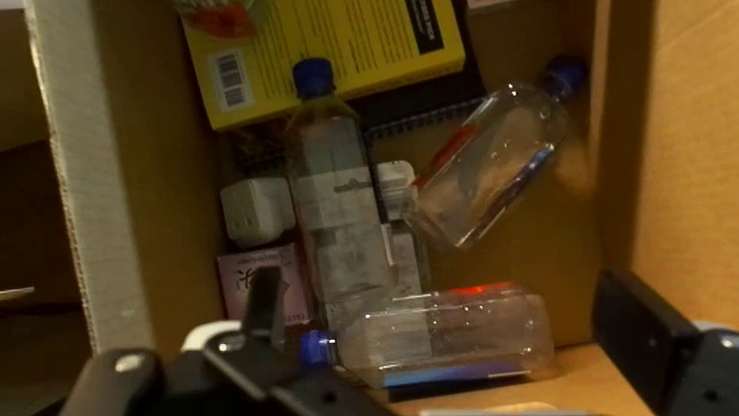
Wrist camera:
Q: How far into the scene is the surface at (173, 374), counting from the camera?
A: Approximately 0.109 m.
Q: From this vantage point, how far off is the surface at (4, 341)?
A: Estimated at 1.343 m.
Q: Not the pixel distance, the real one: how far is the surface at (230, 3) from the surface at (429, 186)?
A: 0.202 m
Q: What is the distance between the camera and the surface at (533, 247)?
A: Looks like 0.487 m.
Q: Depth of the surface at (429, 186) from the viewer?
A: Depth: 0.468 m.
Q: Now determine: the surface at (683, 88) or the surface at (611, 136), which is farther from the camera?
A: The surface at (611, 136) is further away.
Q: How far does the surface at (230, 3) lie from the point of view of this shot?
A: 0.380 m, roughly.
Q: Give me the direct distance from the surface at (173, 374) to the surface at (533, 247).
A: Looks like 0.416 m.
